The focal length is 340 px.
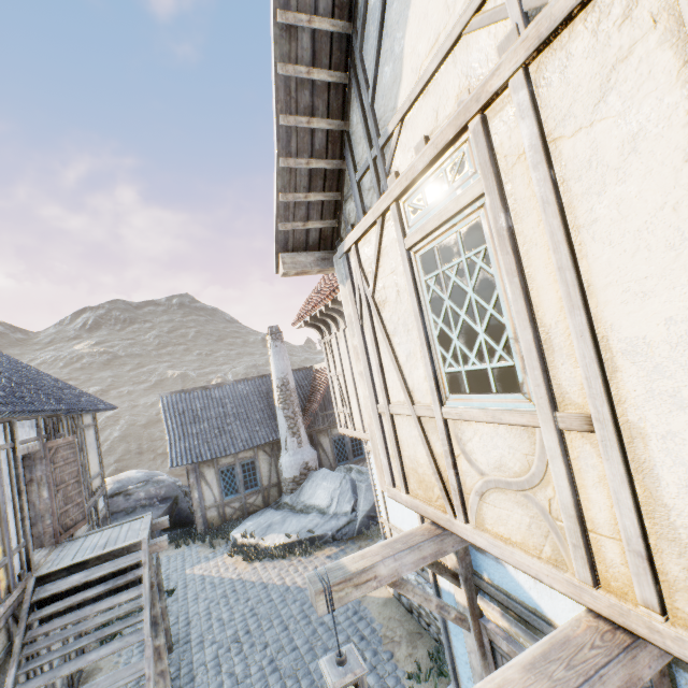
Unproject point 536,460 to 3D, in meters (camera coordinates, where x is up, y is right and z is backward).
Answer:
(-0.71, 1.17, -2.09)

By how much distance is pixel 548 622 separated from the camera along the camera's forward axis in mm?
2428

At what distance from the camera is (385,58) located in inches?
125

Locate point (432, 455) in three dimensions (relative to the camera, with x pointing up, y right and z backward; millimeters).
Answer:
(-994, 792, -3072)

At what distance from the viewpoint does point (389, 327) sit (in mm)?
3445

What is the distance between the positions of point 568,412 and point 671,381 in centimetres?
49

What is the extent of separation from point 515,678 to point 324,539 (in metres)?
11.1

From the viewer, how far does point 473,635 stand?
3.05 m

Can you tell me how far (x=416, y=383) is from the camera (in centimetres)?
316

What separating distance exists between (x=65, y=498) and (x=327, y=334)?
7100 millimetres

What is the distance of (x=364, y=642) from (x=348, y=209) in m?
8.28

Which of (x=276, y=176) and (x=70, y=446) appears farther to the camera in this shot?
(x=70, y=446)

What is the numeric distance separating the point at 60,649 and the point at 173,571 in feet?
23.7

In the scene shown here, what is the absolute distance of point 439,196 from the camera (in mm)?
2510

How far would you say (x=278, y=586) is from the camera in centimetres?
958

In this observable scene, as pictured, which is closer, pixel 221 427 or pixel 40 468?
pixel 40 468

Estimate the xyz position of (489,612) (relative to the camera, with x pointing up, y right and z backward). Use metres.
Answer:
(-2.20, 1.20, -2.83)

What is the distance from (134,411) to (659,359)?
62.9m

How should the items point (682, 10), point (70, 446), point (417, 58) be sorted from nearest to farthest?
point (682, 10) < point (417, 58) < point (70, 446)

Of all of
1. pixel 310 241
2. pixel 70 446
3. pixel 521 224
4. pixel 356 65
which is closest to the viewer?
pixel 521 224

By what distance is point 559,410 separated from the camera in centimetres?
190

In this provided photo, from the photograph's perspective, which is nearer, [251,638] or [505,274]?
[505,274]

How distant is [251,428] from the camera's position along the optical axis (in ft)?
51.4
